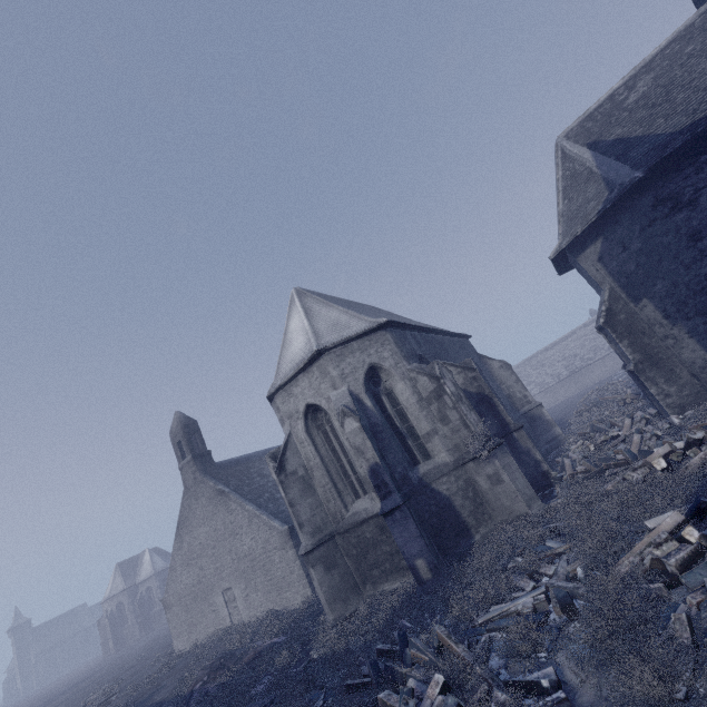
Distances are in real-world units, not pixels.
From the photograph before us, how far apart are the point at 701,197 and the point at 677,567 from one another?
11.2 metres

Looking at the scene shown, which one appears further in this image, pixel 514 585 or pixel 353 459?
pixel 353 459

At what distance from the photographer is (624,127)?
12.7 meters

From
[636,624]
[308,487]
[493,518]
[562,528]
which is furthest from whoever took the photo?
[308,487]

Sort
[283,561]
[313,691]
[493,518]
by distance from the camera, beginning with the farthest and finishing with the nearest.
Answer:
[283,561] > [493,518] > [313,691]

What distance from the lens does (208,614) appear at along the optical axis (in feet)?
67.8

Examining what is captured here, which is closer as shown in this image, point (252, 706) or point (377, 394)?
point (252, 706)

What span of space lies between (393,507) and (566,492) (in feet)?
15.8

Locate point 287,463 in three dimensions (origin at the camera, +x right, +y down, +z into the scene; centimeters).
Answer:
(-223, 374, 1207)

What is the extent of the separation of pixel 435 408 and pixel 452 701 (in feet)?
26.2

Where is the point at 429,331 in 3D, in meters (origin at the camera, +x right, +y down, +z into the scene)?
(3.42, -1.00, 16.10)

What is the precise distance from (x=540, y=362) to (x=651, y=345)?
55009 mm

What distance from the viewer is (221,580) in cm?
2023

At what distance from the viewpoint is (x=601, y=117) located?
46.1 feet

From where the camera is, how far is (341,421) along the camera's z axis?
10.3 meters

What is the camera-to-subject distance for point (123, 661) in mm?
35655

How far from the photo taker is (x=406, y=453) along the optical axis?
11.4 m

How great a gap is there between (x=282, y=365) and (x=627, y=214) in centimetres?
1313

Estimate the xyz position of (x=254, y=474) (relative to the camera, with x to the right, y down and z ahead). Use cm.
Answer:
(-635, 779, 2282)

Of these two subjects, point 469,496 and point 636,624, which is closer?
point 636,624

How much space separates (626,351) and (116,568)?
3093 inches

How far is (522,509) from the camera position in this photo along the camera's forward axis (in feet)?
32.0

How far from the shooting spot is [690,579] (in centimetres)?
449
